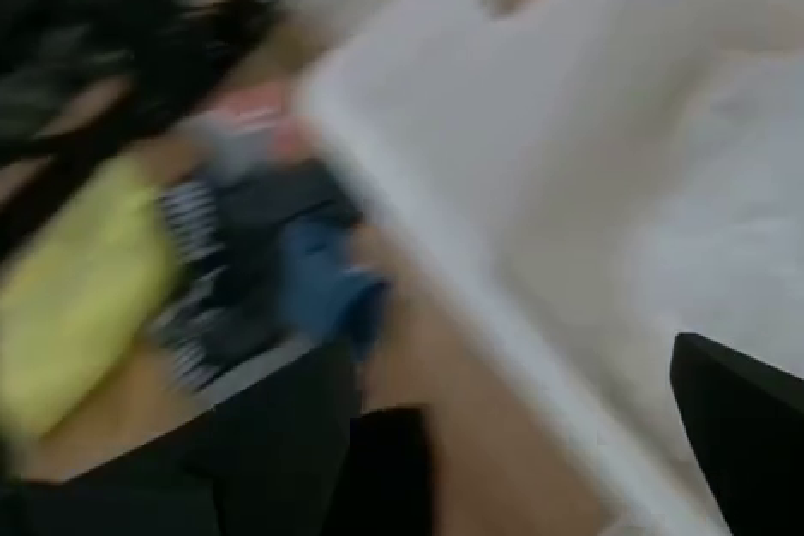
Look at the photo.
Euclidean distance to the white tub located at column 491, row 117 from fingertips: 0.23 meters
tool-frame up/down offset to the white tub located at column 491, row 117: 0.02 meters up
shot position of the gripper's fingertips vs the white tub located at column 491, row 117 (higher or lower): lower
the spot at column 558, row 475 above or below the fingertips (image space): below
